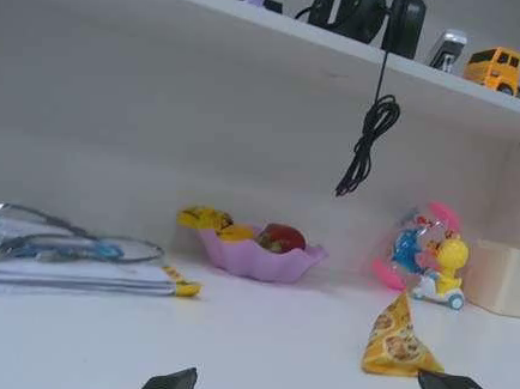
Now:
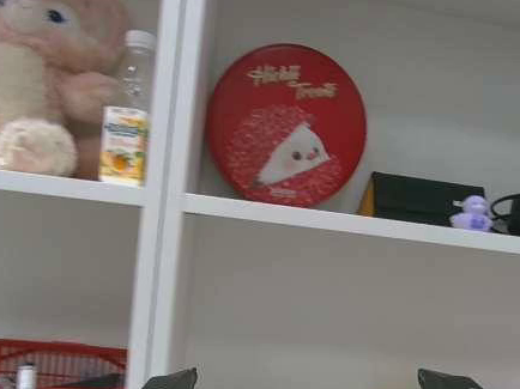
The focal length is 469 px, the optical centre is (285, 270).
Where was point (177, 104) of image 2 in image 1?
out of view
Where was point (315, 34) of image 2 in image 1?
out of view
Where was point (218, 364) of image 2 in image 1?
[20, 157]
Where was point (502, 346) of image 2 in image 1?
[303, 174]
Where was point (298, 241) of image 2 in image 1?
[107, 39]
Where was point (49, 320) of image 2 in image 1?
out of view
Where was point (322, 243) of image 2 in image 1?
[132, 46]
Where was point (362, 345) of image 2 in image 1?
[170, 155]
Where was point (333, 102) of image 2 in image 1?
out of view
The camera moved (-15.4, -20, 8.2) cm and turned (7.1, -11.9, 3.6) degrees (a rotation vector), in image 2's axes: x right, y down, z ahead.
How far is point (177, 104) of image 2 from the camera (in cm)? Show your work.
In image 1: out of view, so can't triangulate
Estimated depth ≈ 43.2 cm
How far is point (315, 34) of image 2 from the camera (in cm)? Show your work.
In image 1: out of view, so can't triangulate
Estimated depth ≈ 66.1 cm
